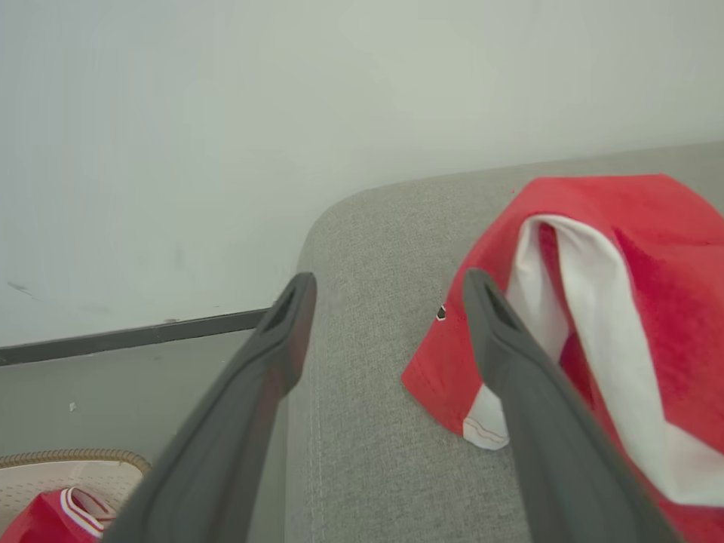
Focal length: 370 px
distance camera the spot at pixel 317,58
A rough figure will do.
15 inches
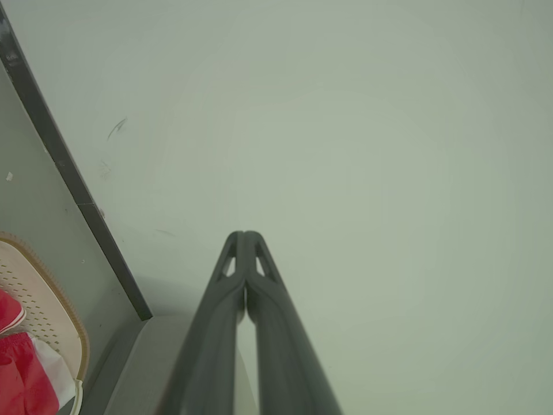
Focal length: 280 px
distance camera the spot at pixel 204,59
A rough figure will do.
17 inches
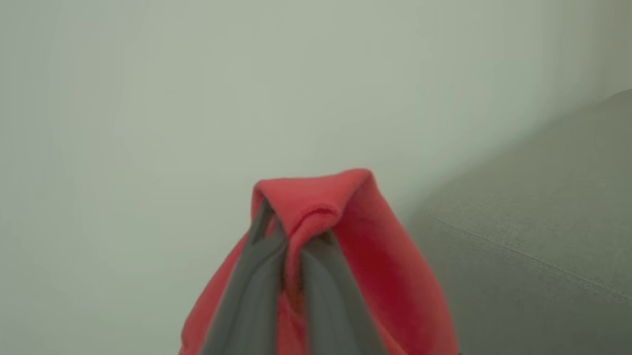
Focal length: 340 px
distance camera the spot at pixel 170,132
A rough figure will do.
17 inches
